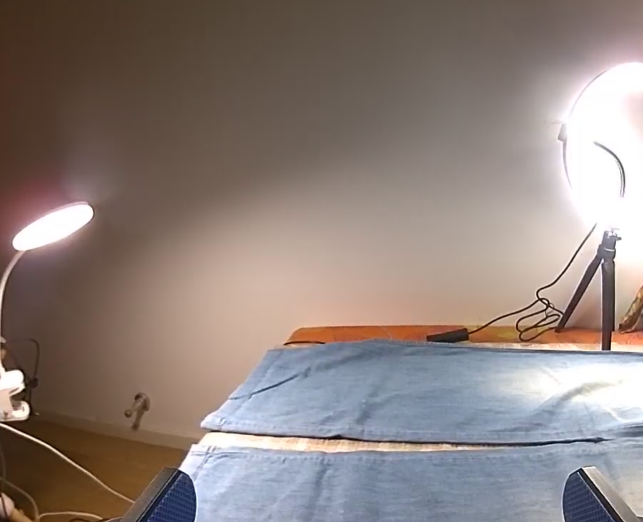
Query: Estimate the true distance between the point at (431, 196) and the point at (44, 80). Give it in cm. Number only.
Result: 95
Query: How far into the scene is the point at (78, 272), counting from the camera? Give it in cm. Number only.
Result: 96
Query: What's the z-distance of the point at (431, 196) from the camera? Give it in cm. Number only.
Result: 72
